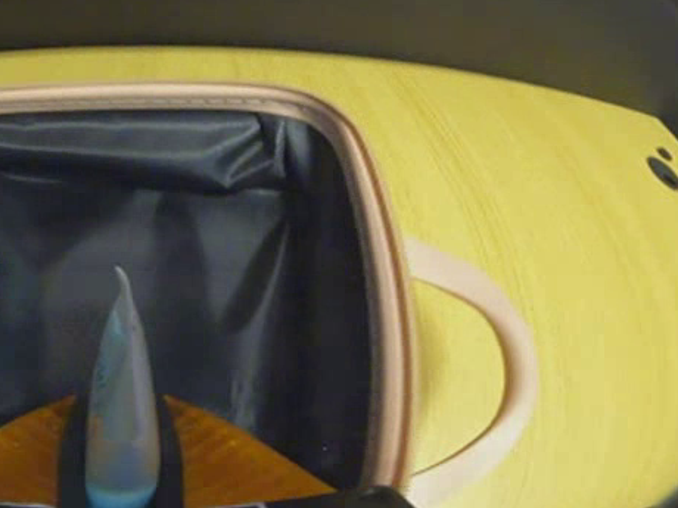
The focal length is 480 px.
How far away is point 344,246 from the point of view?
182 millimetres

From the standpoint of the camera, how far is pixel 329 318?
0.585ft

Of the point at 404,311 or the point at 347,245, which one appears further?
the point at 347,245

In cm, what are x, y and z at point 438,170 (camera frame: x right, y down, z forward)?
(7.2, -6.1, 31.5)

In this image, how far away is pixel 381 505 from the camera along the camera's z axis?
8.1 centimetres

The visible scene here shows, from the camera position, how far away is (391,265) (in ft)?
0.529

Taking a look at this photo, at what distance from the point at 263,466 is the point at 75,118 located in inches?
7.47

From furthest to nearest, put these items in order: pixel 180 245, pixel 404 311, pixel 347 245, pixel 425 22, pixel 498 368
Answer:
pixel 425 22 → pixel 498 368 → pixel 180 245 → pixel 347 245 → pixel 404 311

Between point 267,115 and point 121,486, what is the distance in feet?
0.605

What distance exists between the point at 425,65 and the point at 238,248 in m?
0.300

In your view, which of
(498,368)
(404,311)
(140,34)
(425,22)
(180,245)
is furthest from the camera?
(425,22)

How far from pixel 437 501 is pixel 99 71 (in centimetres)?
36.3

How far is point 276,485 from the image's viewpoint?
9.3cm

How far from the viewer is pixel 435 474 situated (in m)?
0.200

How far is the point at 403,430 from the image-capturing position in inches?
5.15

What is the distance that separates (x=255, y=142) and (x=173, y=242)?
0.220 ft

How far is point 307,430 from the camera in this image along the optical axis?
0.540 ft

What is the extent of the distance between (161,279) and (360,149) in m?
0.107

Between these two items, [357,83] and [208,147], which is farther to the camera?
[357,83]

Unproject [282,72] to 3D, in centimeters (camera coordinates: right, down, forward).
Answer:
(-3.3, -15.2, 32.9)

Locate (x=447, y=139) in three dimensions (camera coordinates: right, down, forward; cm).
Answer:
(8.8, -9.1, 33.9)

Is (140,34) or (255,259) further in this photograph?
(140,34)

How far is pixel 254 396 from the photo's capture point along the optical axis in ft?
0.586
